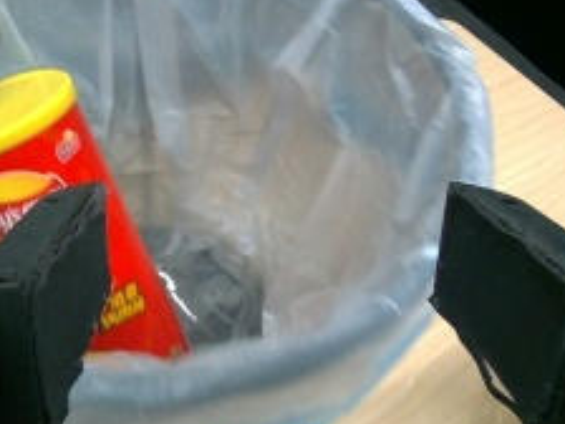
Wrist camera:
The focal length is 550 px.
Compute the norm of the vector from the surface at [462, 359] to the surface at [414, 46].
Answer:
0.303 meters.
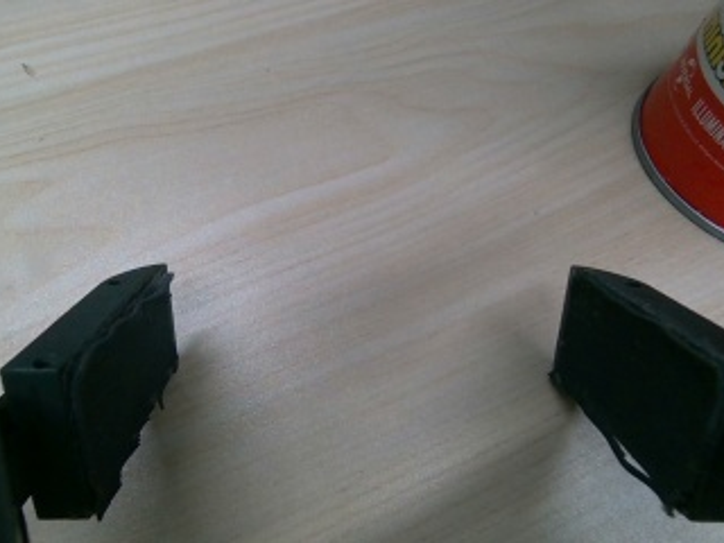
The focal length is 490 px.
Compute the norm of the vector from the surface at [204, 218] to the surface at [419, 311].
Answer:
0.056 meters.
